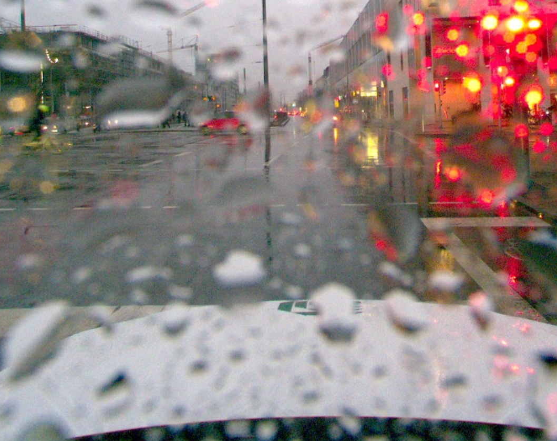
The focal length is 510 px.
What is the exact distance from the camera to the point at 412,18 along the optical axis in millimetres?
44567

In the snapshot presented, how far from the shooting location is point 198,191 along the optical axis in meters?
9.42

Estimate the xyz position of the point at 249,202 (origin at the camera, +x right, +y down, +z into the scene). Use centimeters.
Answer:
(-43, -31, 836)

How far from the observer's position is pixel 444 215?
7068 mm

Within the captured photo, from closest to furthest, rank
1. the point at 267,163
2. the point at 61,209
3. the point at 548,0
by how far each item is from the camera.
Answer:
the point at 61,209 < the point at 267,163 < the point at 548,0

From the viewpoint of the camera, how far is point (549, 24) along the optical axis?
4053 centimetres

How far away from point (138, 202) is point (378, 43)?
50106 mm

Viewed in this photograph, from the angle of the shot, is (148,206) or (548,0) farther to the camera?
(548,0)

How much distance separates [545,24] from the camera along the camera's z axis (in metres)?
40.3

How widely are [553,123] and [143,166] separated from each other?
22.0 metres

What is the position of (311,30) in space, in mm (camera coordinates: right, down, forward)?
(3665, -20361, 53107)

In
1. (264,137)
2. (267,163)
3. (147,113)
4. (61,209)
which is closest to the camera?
(61,209)

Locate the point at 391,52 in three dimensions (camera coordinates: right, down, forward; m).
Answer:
(13.25, -19.02, 56.11)

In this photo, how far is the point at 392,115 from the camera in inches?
2151

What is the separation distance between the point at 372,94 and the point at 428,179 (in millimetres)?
14433

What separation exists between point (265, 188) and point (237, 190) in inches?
20.6

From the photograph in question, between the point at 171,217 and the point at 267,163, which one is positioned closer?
the point at 171,217

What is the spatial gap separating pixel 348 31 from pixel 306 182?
47266mm

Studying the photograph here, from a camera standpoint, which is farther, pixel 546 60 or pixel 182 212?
pixel 546 60

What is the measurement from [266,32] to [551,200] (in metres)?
39.6

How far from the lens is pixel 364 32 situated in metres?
52.7

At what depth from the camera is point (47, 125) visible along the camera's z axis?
723 inches

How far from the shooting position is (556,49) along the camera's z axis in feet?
144
